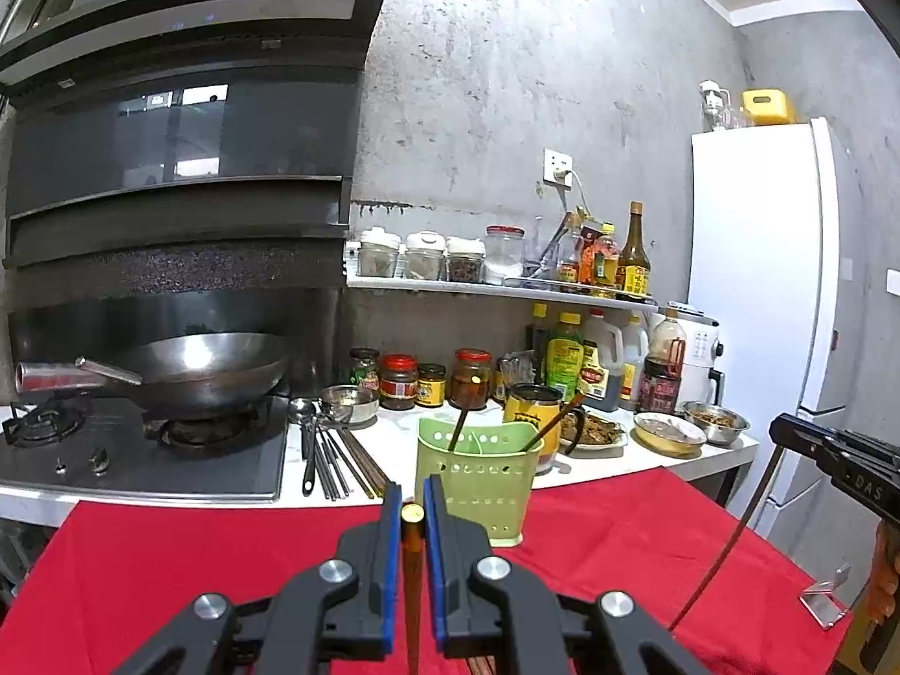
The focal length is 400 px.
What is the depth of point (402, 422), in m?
0.834
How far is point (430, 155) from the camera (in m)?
0.792
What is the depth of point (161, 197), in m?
0.661
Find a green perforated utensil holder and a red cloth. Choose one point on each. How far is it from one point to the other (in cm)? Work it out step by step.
Green perforated utensil holder: at (485, 480), depth: about 42.7 cm
Red cloth: at (118, 571), depth: about 32.8 cm
Difference in the image plane: about 42.1 cm
Depth difference = 42.7 - 32.8 = 9.9 cm
Total distance = sqrt(difference in the image plane^2 + depth difference^2) = sqrt(42.1^2 + 9.9^2) = 43.2 cm
